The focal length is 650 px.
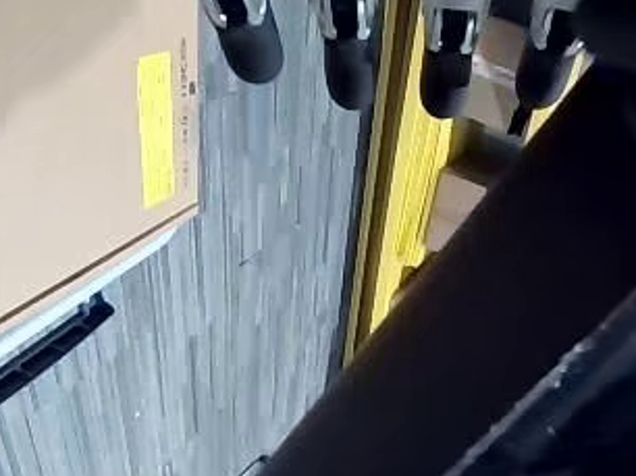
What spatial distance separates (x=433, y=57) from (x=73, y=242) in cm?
34.8

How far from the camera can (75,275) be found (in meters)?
0.468

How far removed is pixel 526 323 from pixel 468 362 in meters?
0.012

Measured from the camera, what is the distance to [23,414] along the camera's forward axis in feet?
3.908

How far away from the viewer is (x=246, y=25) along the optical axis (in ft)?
0.504

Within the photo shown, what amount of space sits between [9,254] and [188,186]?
0.171m

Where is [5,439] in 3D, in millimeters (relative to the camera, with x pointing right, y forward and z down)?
(-532, 1169, 353)

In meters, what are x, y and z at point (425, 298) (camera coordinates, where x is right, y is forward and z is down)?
(0.019, 0.108, 0.011)

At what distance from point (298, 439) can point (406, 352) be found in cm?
3.5

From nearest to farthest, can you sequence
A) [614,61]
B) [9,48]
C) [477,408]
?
[614,61] < [477,408] < [9,48]

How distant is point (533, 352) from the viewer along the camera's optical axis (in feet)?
0.279

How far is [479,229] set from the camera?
10.3cm

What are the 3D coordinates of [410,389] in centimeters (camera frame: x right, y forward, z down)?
(1.6, 10.4, 2.6)

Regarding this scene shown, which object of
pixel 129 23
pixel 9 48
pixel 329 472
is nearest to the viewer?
pixel 329 472

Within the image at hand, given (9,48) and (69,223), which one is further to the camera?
(69,223)

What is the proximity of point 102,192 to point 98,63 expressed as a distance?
0.086 m

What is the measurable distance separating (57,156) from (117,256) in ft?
0.335

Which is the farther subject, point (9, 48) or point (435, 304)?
point (9, 48)

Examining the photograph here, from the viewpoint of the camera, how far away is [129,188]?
490 mm

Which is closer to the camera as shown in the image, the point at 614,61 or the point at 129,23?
the point at 614,61

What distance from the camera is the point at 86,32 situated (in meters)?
0.415

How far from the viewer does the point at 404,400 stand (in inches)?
4.11

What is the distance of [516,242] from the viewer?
95 millimetres
